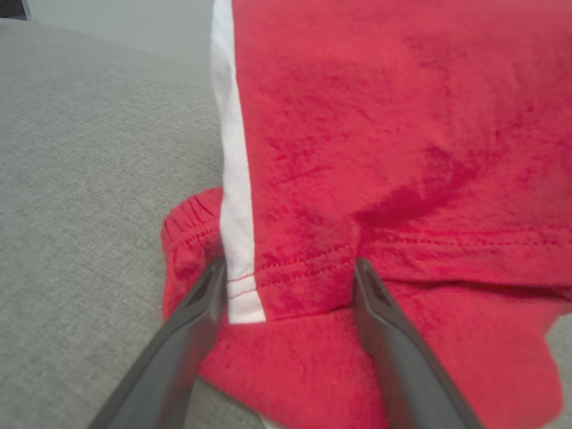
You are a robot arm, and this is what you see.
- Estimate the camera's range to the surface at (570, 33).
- Its depth is about 9.3 centimetres.
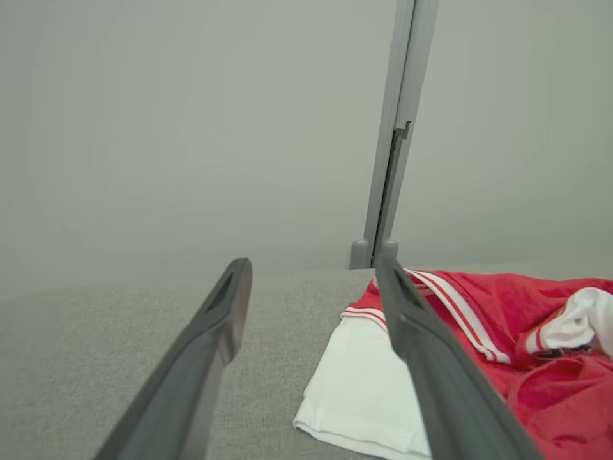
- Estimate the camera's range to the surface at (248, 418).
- Its depth is about 20.9 centimetres.
